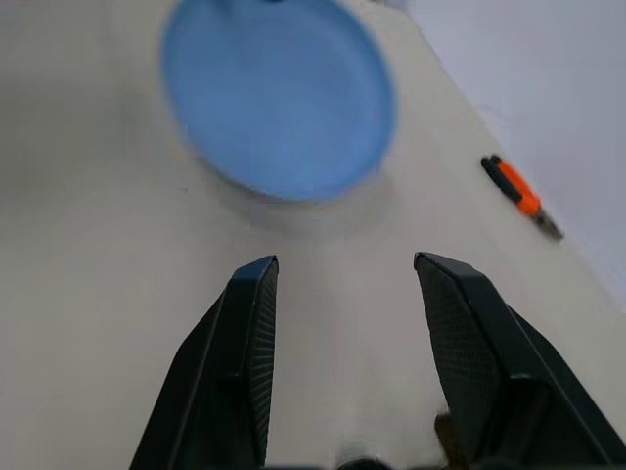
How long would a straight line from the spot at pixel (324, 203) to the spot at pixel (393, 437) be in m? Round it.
0.19 meters
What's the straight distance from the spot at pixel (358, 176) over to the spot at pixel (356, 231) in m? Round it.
0.05 meters
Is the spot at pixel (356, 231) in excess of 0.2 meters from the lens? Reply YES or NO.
YES
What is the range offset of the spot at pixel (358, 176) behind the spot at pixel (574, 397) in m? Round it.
0.26 meters
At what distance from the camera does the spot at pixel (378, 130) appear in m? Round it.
0.34 meters
